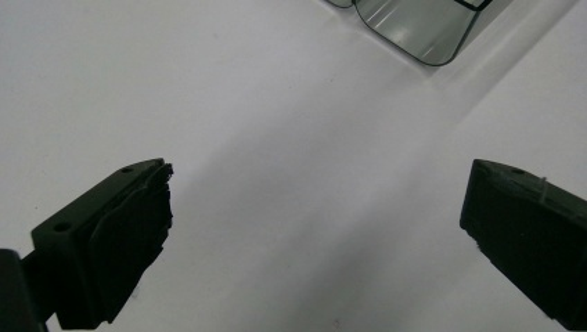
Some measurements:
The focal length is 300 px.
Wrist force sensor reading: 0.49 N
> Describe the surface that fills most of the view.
It is a plain, pale white or light grey surface with soft shadows across it.
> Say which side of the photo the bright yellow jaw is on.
Neither; both jaws are black.
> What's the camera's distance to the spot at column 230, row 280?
138 millimetres
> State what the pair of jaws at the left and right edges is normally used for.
They are used for grasping and holding objects.
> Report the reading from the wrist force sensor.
The wrist force sensor reads 0.49 N.
